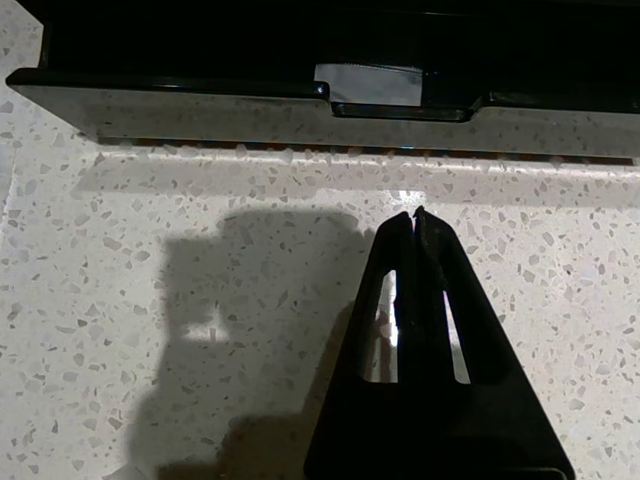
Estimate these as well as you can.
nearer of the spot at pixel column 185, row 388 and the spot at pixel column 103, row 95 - The spot at pixel column 103, row 95.
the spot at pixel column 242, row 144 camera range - 19.4 centimetres.
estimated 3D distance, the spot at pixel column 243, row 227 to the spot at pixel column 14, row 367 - 9.4 centimetres.
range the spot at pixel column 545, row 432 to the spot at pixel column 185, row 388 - 14.1 centimetres.
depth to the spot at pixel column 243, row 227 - 18.9 centimetres.
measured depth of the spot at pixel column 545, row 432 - 6.8 centimetres.
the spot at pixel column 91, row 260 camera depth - 19.0 centimetres.
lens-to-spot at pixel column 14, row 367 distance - 18.5 centimetres.
